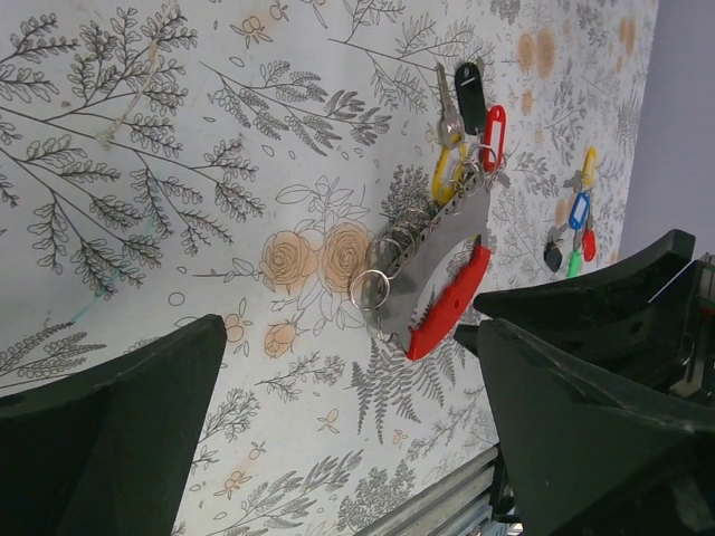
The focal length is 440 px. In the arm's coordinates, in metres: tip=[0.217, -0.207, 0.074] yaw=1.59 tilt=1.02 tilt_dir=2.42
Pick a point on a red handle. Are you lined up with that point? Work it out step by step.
Red handle: at (442, 317)
Spot straight below the gripper: (240, 296)
Gap right in the image ≈ 0.154 m
Gap up in the image ≈ -0.042 m
Image right, in the arm's axes = (cos(yaw), sin(yaw)) = (cos(1.59), sin(1.59)) = (-0.019, 1.000)
Image up, in the arm's axes = (-sin(yaw), cos(yaw)) = (-1.000, -0.019)
Move = gap right · image right + gap up · image up = 0.154 · (-0.019, 1.000) + (-0.042) · (-1.000, -0.019) = (0.039, 0.155) m
New position = tip + move = (0.217, -0.207) + (0.039, 0.155) = (0.256, -0.052) m
Length of the move = √(0.039² + 0.155²) = 0.160 m
Lined up (within 0.02 m)? 0.160 ≥ 0.02, so no
